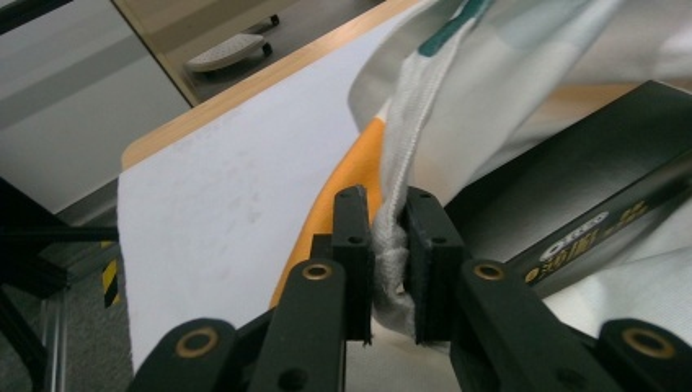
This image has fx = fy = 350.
Query: Please report the distance between the lens and the black box seen at (572, 178).
Result: Roughly 18.2 centimetres from the viewpoint.
Query: The spot at pixel (469, 226) and the spot at pixel (74, 330): which is further from the camera?
Result: The more distant is the spot at pixel (74, 330).
Query: Report the point-to-point distance between the black box seen at (572, 178) and the spot at pixel (469, 226).
Result: Around 5.9 centimetres.
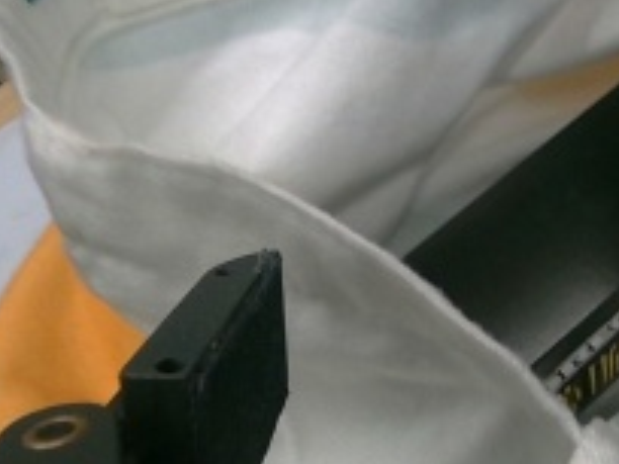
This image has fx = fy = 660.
Query: Please report the distance between the lens and the spot at pixel (19, 244).
Result: Roughly 35.0 centimetres from the viewpoint.
Query: The spot at pixel (104, 68) and the spot at pixel (268, 280): which is further from the camera?
Result: The more distant is the spot at pixel (104, 68).
Query: Report the point-to-point distance between the spot at pixel (514, 335) and the spot at pixel (429, 423).
Result: Around 2.9 centimetres.
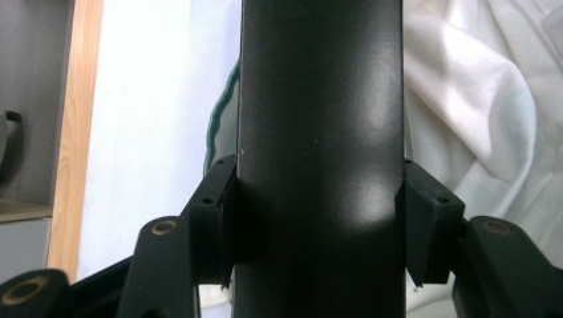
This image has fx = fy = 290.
Query: Please report the distance between the lens and the dark cylinder seen at (321, 133).
Result: Roughly 8.7 centimetres from the viewpoint.
Query: The spot at pixel (364, 182) and the spot at pixel (94, 206): which is further from the camera?
Result: The more distant is the spot at pixel (94, 206).
Query: Report the point-to-point distance between the spot at pixel (76, 186) and the dark cylinder seen at (321, 133).
Result: Around 42.9 centimetres.
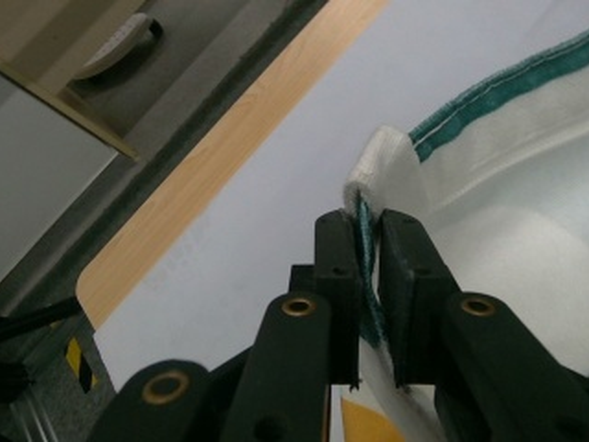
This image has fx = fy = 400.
Query: Please report the distance between the lens and the spot at pixel (19, 93).
Result: Roughly 111.4 centimetres from the viewpoint.
Query: The spot at pixel (245, 111) and the spot at pixel (470, 41): which is further from the camera?
Result: The more distant is the spot at pixel (245, 111).
Query: Report the point-to-point distance between the spot at pixel (448, 404) and the spot at pixel (470, 41).
Result: Around 36.0 centimetres.
